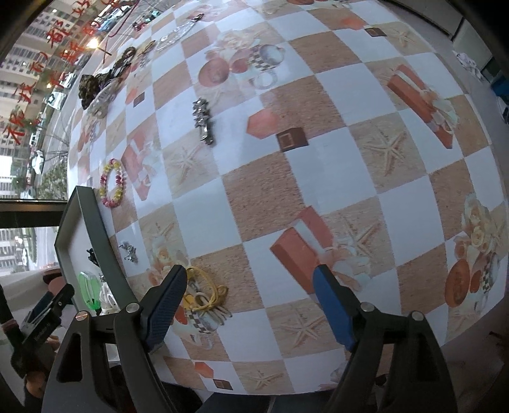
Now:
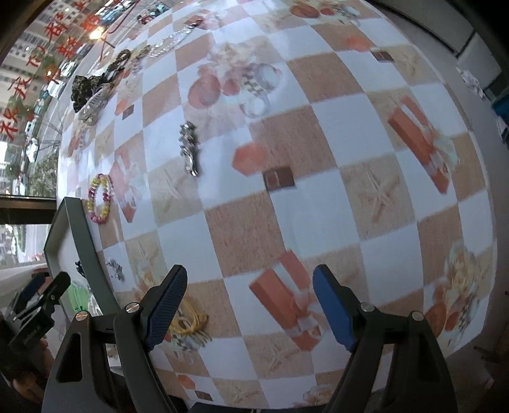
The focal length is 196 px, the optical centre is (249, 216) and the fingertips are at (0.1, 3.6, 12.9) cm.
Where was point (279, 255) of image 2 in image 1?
[299, 212]
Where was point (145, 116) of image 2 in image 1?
[156, 100]
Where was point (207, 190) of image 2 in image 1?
[223, 156]
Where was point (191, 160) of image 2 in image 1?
[206, 130]
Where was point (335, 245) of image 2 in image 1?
[353, 199]
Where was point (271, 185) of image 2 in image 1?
[285, 146]
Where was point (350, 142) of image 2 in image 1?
[355, 104]
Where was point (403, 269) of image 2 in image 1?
[422, 222]
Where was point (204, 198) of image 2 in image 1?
[220, 164]
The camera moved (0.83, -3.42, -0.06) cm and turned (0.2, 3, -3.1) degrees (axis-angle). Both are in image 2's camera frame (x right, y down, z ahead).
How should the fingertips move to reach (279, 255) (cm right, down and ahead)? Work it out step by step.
In image 1: (299, 212)
Lens distortion: small
With the camera's turn undone = (299, 212) rotated by (-0.2, -3, 3.1) degrees = (288, 215)
Shift in y = 215 - 255 = -40 px
Pixels from centre = 215 - 216 = -1 px
Depth = (focal length · move down - pixels from centre · move ahead) / shift = (196 · (-3.42) - (-1) · (-0.06)) / (-40) = (-670.32 - 0.06) / (-40) = -670.38 / (-40) = 16.8 cm
Right of the camera = (x - centre x) · depth / focal length = (279 - 249) · 16.8 / 196 = 2.6 cm
Down from the camera = (y - centre y) · depth / focal length = (255 - 216) · 16.8 / 196 = 3.3 cm
Offset = (right, down, depth) - fingertips = (2.6, 3.3, 16.8) - (0.1, 3.6, 12.9) = (2.5, -0.3, 3.9) cm
Between the fingers? no
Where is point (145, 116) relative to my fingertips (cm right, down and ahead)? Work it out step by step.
In image 1: (156, 100)
Lens distortion: too large to triangulate
Depth by eye ≈ 21.1 cm
Right of the camera ≈ -14.0 cm
Down from the camera ≈ -13.5 cm
Offset = (right, down, depth) - fingertips = (-14.0, -13.5, 21.1) - (0.1, 3.6, 12.9) = (-14.1, -17.1, 8.2) cm
Between the fingers? no
